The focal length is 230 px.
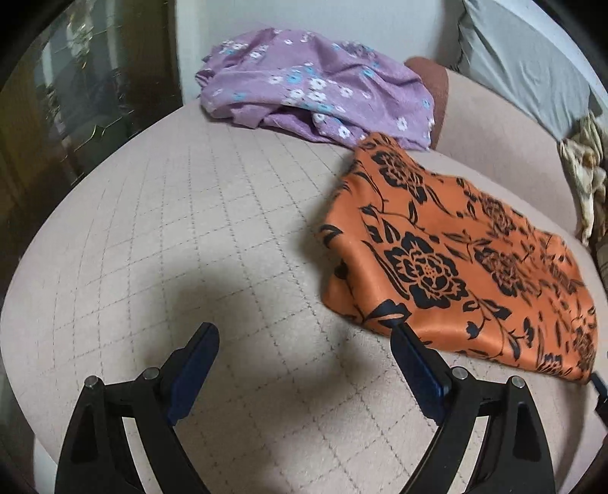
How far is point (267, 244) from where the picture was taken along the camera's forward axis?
0.641 ft

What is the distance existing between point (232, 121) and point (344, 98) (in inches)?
8.17

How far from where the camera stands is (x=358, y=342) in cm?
15.2

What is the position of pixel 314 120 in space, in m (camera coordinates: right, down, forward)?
(0.017, -0.216, 0.311)

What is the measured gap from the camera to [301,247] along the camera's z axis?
197 mm

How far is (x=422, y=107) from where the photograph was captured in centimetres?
33.0

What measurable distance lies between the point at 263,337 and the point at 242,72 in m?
0.419

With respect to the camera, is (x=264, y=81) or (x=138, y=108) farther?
(x=138, y=108)

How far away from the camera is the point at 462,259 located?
171 millimetres

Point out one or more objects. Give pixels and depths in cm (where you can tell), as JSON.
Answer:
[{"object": "grey pillow", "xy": [524, 64]}, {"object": "orange flowered garment", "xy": [448, 258], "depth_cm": 17.2}, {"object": "crumpled purple flowered garment", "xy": [312, 87], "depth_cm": 28.7}, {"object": "bed", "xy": [189, 227], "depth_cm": 19.9}]

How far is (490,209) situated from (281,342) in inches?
12.80

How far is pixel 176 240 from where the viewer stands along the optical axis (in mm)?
188

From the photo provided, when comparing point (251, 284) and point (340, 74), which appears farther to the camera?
point (340, 74)

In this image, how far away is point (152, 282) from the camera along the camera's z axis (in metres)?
0.159

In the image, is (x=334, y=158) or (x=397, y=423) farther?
(x=334, y=158)

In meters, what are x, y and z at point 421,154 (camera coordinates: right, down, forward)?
(0.225, -0.203, 0.371)

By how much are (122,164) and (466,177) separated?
24.78 inches

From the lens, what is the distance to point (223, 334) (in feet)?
0.472
